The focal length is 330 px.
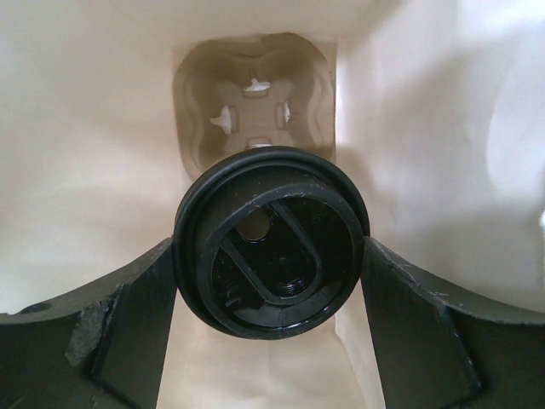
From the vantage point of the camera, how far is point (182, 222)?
13.2 cm

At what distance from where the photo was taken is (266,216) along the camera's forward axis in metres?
0.132

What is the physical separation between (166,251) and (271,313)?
1.95 inches

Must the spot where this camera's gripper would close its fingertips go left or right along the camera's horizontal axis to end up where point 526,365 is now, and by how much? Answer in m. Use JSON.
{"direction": "right", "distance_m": 0.044}

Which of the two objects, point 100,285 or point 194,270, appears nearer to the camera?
point 100,285

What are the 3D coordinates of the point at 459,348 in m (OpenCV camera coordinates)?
(0.039, 0.030, 0.070)

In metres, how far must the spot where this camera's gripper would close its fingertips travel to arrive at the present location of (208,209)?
0.035

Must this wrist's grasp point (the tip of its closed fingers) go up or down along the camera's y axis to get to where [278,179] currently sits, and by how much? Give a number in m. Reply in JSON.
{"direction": "up", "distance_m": 0.028}

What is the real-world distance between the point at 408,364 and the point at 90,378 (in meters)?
0.084

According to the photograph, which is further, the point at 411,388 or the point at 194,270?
the point at 194,270

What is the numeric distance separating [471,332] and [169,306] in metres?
0.103

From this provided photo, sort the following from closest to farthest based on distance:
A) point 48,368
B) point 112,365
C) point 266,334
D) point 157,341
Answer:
point 48,368 → point 112,365 → point 157,341 → point 266,334

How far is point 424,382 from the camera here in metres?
0.087

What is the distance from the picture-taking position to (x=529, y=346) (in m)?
0.051

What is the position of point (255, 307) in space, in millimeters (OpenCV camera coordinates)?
(-8, 41, 136)

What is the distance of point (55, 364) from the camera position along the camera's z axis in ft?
0.206

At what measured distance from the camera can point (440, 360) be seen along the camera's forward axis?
0.078 meters

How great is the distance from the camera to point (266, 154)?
0.135 meters

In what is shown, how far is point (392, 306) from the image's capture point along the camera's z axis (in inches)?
4.29

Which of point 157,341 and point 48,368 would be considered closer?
point 48,368

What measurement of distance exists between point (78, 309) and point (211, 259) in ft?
0.173

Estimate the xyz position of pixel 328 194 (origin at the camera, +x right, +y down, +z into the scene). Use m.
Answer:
(0.020, -0.005, 0.127)

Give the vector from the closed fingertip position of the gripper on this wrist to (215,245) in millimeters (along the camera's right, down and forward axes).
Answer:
(-20, -4, -30)

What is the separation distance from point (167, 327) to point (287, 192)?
6.9 centimetres

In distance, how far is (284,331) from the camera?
143 millimetres

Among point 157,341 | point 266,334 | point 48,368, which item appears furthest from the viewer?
point 266,334
